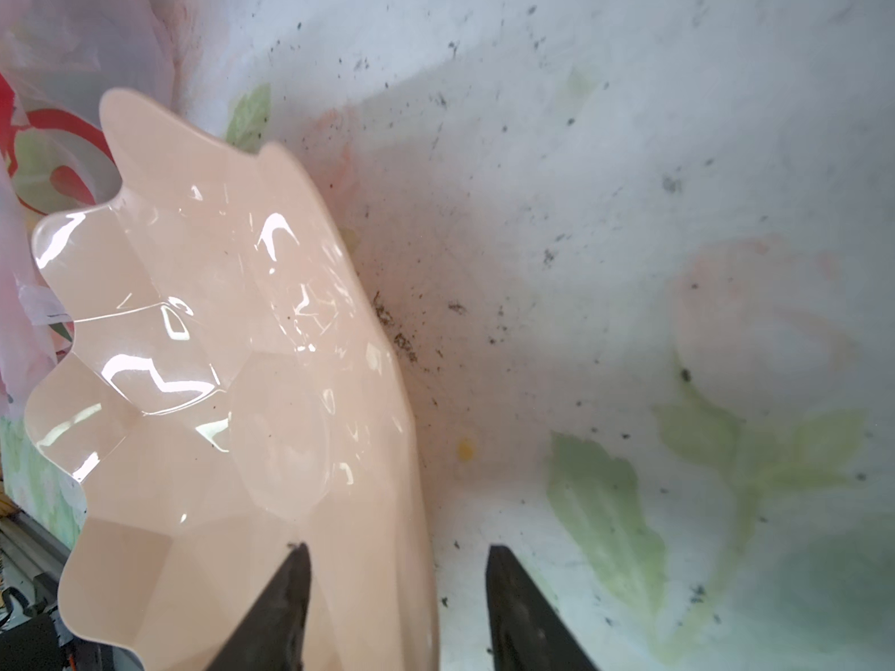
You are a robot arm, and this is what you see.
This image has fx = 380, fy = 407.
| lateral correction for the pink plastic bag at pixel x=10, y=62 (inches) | left: 6.4 |
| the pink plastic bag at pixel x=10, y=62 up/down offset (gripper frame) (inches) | up: 4.6 |
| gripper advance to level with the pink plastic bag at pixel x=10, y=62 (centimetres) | 13.8 |
